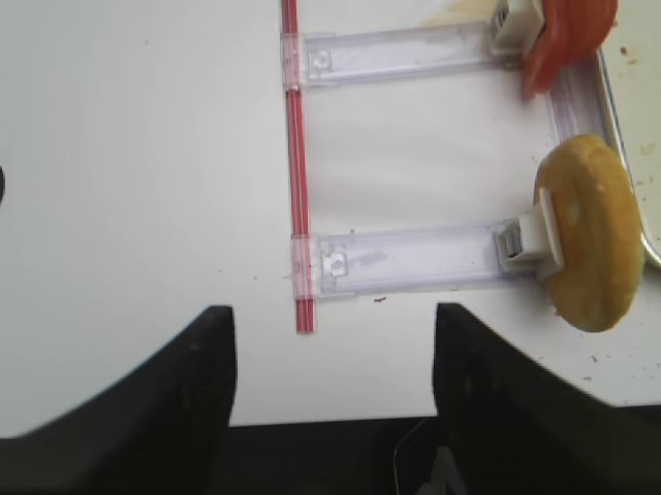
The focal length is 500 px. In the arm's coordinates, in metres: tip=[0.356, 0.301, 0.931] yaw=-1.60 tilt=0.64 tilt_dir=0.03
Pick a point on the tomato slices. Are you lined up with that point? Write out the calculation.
Tomato slices: pixel (569, 30)
Going straight down, the gripper lands at: (346, 350)
Error right in the picture: about 0.125 m
Error up in the picture: about 0.168 m
Picture right, in the arm's axes = (cos(yaw), sin(yaw)) = (cos(-1.60), sin(-1.60)) = (-0.029, -1.000)
Picture up, in the arm's axes = (-sin(yaw), cos(yaw)) = (1.000, -0.029)
Move = error right * picture right + error up * picture up = 0.125 * (-0.029, -1.000) + 0.168 * (1.000, -0.029) = (0.164, -0.130) m
Goal = tip + move = (0.356, 0.301) + (0.164, -0.130) = (0.520, 0.171) m
Distance to move = sqrt(0.164^2 + (-0.130)^2) = 0.209 m
Lined up (within 0.02 m)? 0.209 >= 0.02, so no
